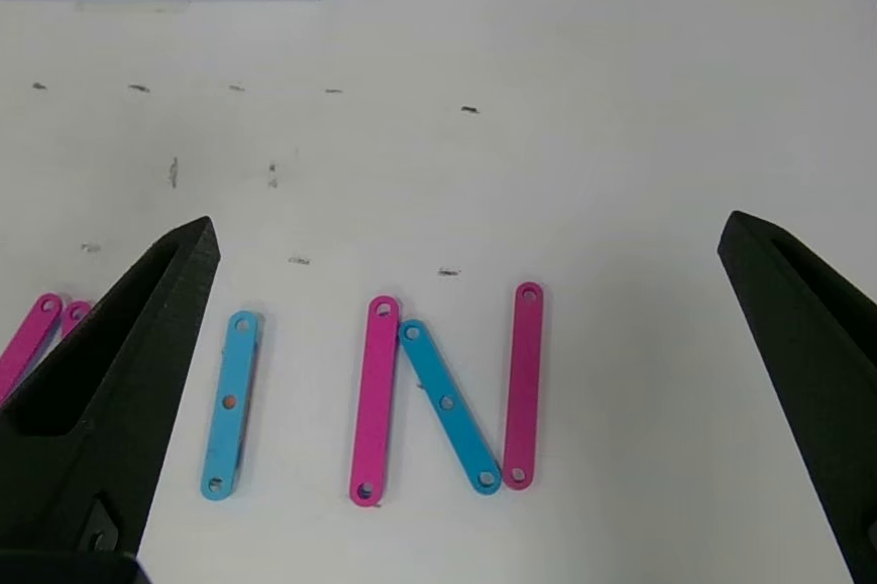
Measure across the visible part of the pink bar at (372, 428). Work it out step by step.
Actual span ≈ 13.0 cm
Edge pixels: (365, 506), (384, 296)
Span in the image = √((384 - 365)² + (506 - 296)²) = 211 px
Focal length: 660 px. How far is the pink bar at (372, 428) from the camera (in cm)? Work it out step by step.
Distance from the camera = focal length · actual span / span in the image = 660 · 13.0 / 211 = 40.7 cm
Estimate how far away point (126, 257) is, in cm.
47.3
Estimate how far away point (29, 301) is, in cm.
47.0
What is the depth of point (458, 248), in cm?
44.6
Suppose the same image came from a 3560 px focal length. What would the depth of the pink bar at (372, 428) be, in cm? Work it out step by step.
Distance from the camera = focal length · actual span / span in the image = 3560 · 13.0 / 211 = 219.3 cm
